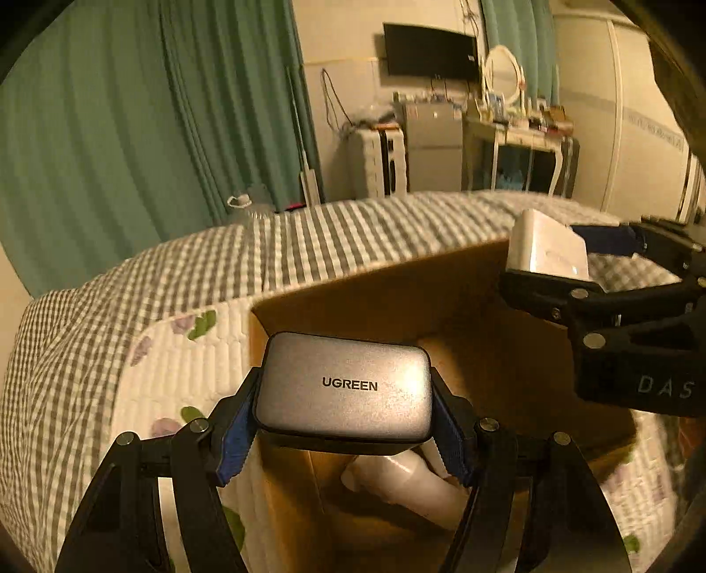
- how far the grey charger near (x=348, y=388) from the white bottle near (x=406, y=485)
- About 10.3 cm
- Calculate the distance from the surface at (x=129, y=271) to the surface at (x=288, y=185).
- About 170.9 cm
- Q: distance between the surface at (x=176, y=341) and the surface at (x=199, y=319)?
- About 3.7 cm
